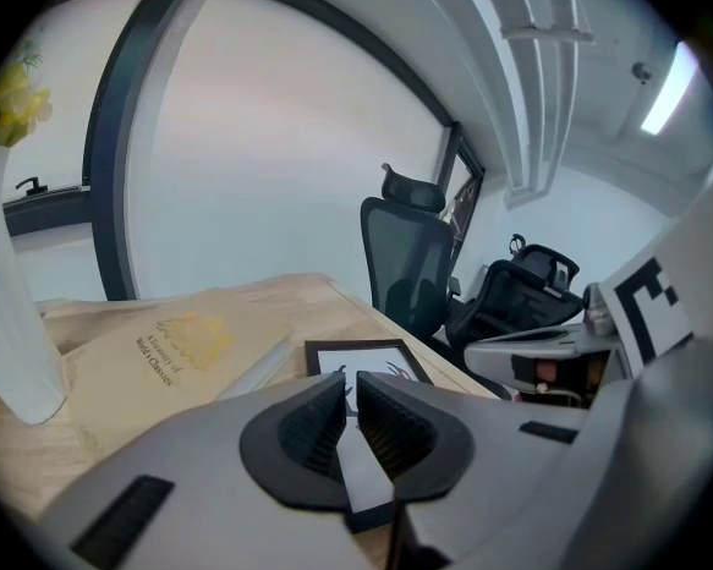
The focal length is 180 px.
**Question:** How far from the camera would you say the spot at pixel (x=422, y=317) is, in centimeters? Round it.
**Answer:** 76 centimeters, roughly.

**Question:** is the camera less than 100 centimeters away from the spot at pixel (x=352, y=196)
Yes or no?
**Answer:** yes

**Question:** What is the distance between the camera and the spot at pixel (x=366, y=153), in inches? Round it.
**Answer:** Close to 30 inches.

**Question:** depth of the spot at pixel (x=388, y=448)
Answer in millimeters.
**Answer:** Around 76 millimeters.

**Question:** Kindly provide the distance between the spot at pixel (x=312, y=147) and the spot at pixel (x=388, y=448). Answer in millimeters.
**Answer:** Straight line: 839 millimeters.

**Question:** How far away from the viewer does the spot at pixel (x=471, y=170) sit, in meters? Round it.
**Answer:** That's 1.56 meters.

